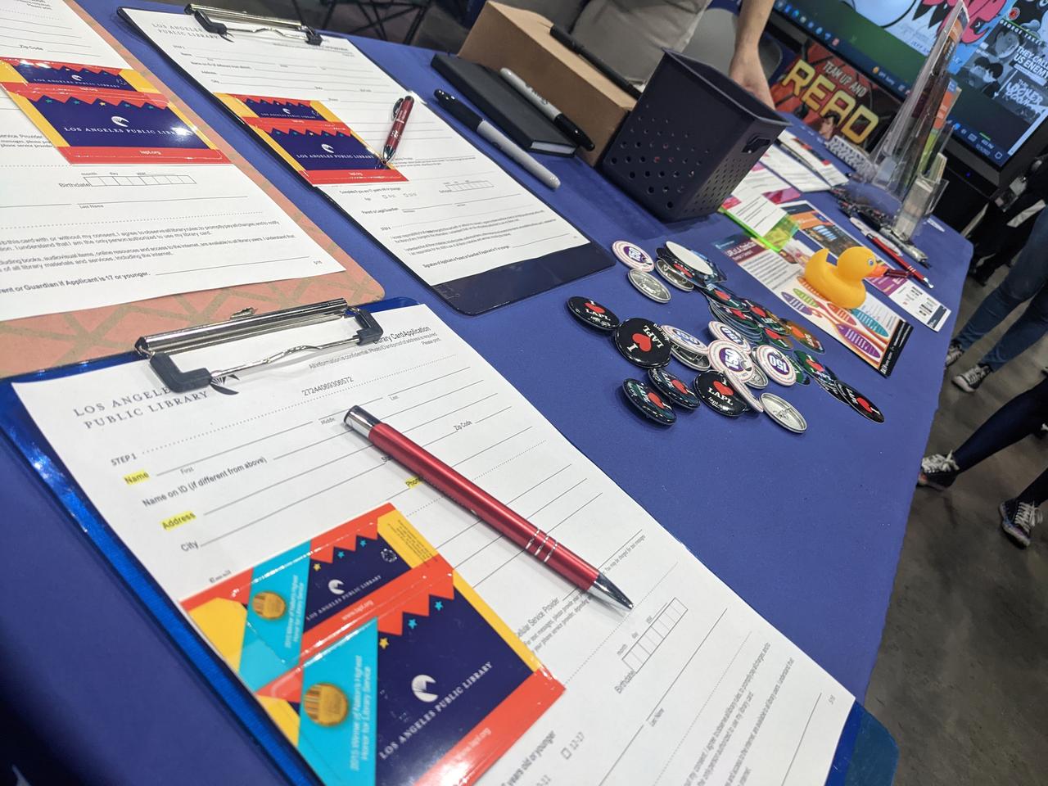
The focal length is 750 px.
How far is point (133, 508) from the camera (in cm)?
23.4
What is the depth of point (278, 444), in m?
0.269
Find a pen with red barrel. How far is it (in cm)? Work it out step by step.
Position in the image: (483, 505)
Endpoints: (347, 413), (630, 608)
Apparent size = sqrt((630 - 347)^2 + (608 - 413)^2) = 344 px
True size: about 12.9 cm
Distance = focal length * true size / apparent size = 750 * 12.9 / 344 = 28.1 cm
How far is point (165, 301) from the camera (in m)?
0.291
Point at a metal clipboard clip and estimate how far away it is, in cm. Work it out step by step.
Position in the image: (247, 329)
Endpoints: (142, 356), (373, 317)
Apparent size = sqrt((373 - 142)^2 + (356 - 317)^2) = 234 px
True size: about 8.8 cm
Distance = focal length * true size / apparent size = 750 * 8.8 / 234 = 28.2 cm
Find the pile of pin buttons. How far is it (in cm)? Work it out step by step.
Position in the image: (715, 359)
Endpoints: (571, 300), (883, 419)
Apparent size = sqrt((883 - 571)^2 + (419 - 300)^2) = 334 px
True size: about 20.1 cm
Distance = focal length * true size / apparent size = 750 * 20.1 / 334 = 45.1 cm
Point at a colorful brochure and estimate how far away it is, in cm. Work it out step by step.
Position in the image: (835, 321)
Endpoints: (718, 241), (901, 352)
Apparent size = sqrt((901 - 718)^2 + (352 - 241)^2) = 214 px
True size: about 17.4 cm
Distance = focal length * true size / apparent size = 750 * 17.4 / 214 = 61.0 cm
